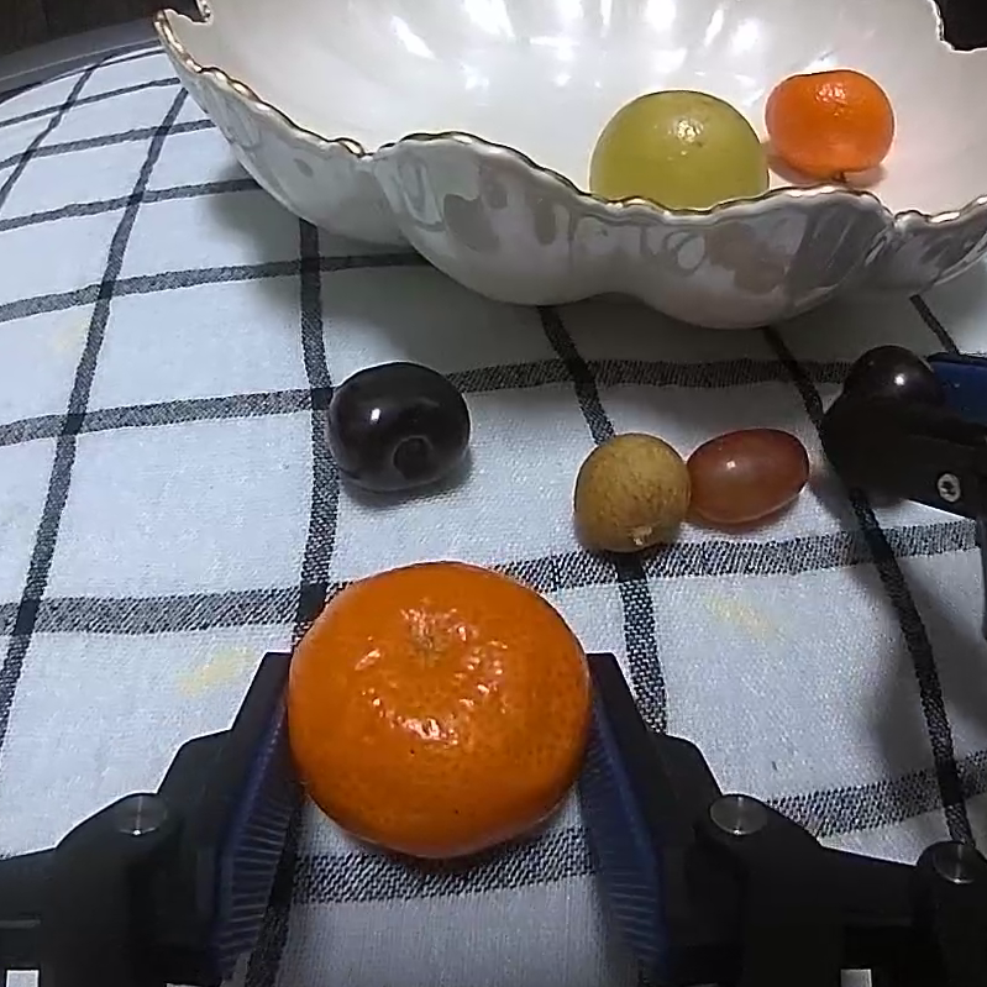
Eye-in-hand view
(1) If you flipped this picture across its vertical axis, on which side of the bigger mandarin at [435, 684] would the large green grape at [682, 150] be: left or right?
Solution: left
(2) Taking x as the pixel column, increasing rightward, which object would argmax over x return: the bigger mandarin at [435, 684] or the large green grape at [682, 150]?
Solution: the large green grape
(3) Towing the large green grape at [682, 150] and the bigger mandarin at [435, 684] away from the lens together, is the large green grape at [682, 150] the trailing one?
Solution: no
